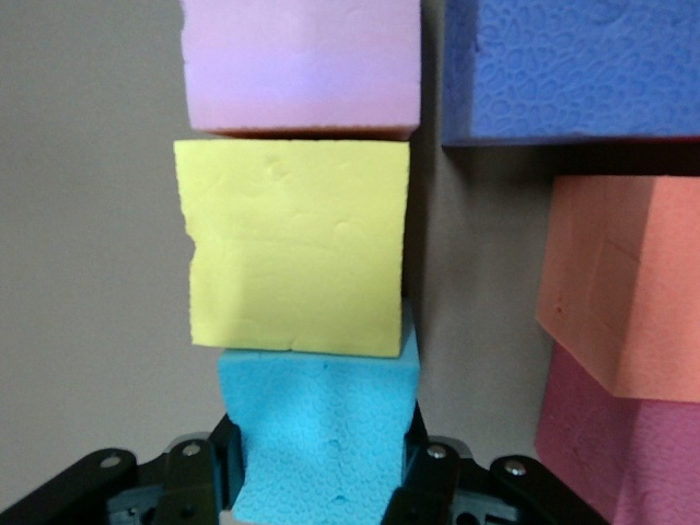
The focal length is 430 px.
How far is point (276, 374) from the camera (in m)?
0.122
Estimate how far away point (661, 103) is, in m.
0.099
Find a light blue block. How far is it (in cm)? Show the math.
Pixel: (324, 420)
Edge pixels: (242, 431), (412, 412)
Span in pixels = sqrt((412 - 242)**2 + (431 - 412)**2) = 171 px
Actual span ~ 5.2 cm
Distance = focal length * actual span / span in pixels = 430 * 5.2 / 171 = 13.1 cm
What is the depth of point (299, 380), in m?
0.122
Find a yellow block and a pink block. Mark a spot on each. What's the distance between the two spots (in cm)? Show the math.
Yellow block: pixel (295, 221), depth ~ 11.3 cm
Pink block: pixel (278, 68), depth ~ 10.5 cm
Gap across the image ~ 3.8 cm
Depth gap = 11.3 - 10.5 = 0.8 cm
Straight-line distance = sqrt(gap across the image**2 + depth gap**2) = sqrt(3.8**2 + 0.8**2) = 3.9 cm
